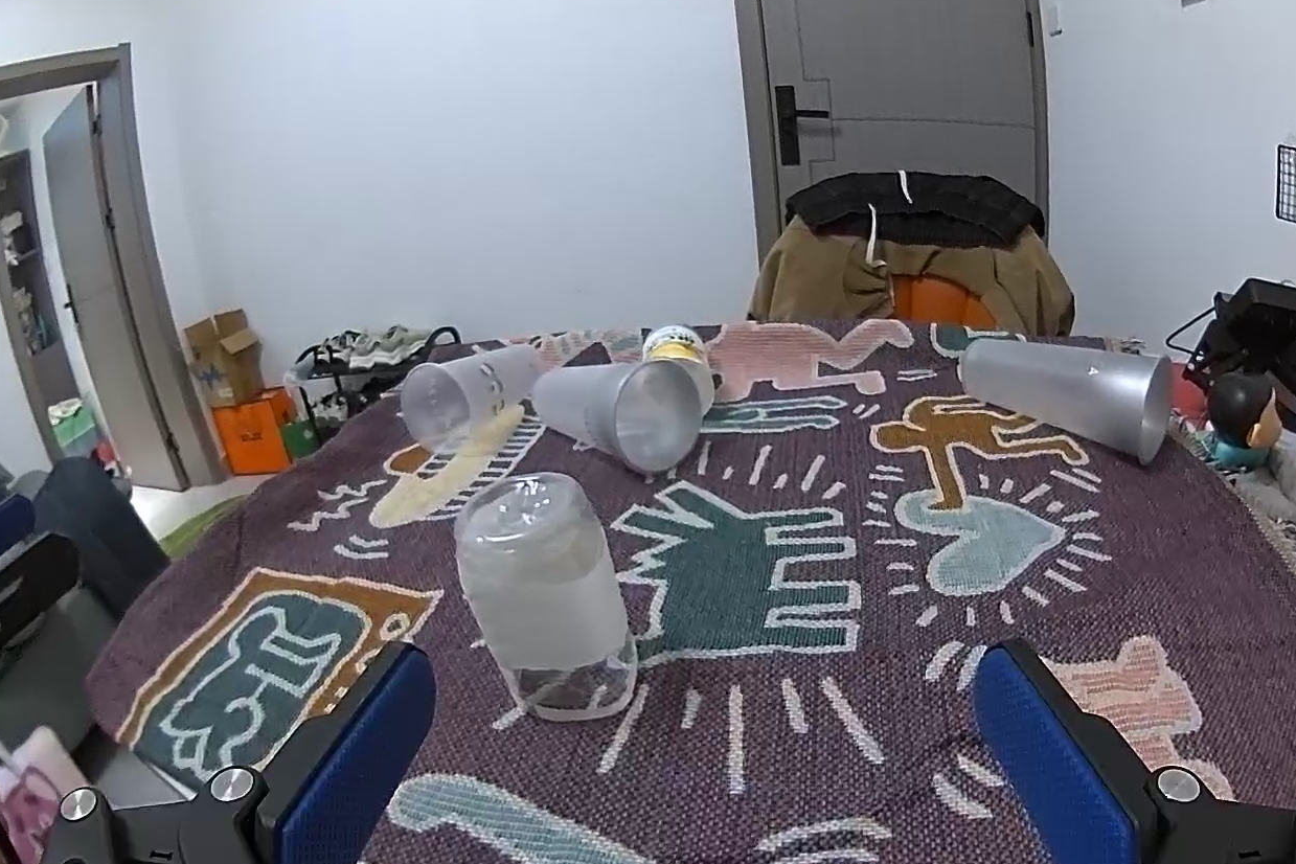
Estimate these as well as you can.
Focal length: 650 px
Would getting the patterned cloth @ column 794, row 796 to the figurine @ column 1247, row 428 involve moving it closer to the camera or farther from the camera?
Farther.

Moving the white label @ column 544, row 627 horizontally to reach the figurine: right or left?
Right.

Where the white label is the reference, is the patterned cloth @ column 794, row 796 right or left of it in the photo?
Right.

